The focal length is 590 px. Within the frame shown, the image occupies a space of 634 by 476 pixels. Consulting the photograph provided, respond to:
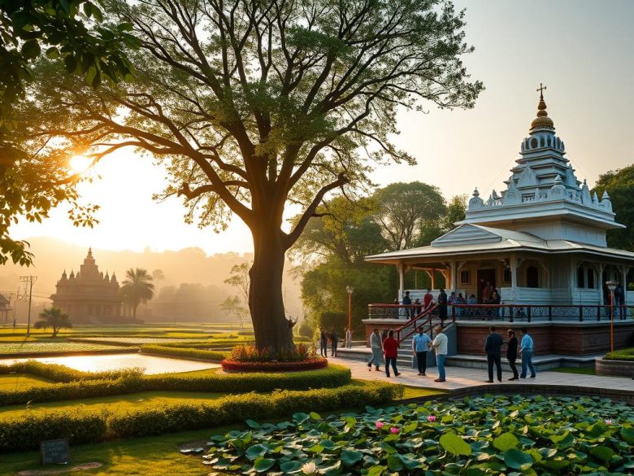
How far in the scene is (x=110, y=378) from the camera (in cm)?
1595

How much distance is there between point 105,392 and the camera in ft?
47.3

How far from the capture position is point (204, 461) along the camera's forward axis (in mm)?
8156

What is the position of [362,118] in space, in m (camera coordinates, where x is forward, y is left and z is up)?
(21.05, -1.66, 4.30)

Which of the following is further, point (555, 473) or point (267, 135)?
point (267, 135)

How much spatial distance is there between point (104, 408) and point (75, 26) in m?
7.07

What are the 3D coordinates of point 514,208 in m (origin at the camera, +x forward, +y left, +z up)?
(30.37, -10.38, 1.54)

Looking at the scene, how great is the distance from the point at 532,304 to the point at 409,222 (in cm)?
3511

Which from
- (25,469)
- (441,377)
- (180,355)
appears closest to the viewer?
(25,469)

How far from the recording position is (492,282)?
91.8 ft

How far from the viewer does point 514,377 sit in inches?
677

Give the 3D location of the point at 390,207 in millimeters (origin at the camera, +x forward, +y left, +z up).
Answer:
(58520, -7401, 3102)

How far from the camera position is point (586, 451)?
780cm

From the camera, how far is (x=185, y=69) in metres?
19.1

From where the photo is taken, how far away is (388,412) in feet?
37.0

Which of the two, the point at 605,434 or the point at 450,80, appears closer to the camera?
the point at 605,434

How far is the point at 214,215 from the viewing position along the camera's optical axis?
24298mm

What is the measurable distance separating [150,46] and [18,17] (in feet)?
49.9

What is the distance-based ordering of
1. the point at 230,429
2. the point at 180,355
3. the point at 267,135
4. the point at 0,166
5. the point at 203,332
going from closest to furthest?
the point at 0,166 → the point at 230,429 → the point at 267,135 → the point at 180,355 → the point at 203,332

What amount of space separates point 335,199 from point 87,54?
18.2 metres

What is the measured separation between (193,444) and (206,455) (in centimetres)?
81

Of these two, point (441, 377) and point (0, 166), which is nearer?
point (0, 166)

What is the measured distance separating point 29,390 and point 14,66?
34.2 feet
